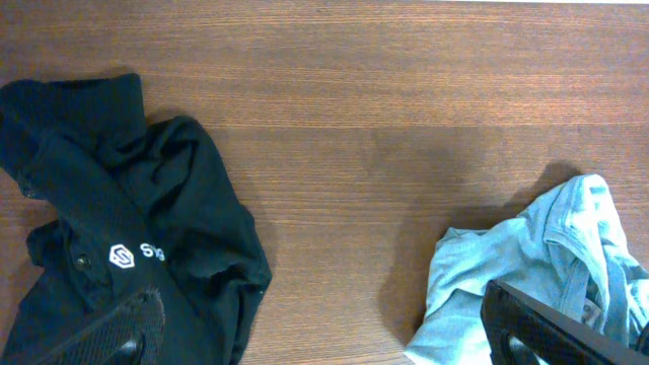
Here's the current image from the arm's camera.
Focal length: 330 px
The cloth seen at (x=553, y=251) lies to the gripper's right.
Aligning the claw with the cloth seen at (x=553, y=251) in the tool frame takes 22.5 cm right and 13.1 cm down.
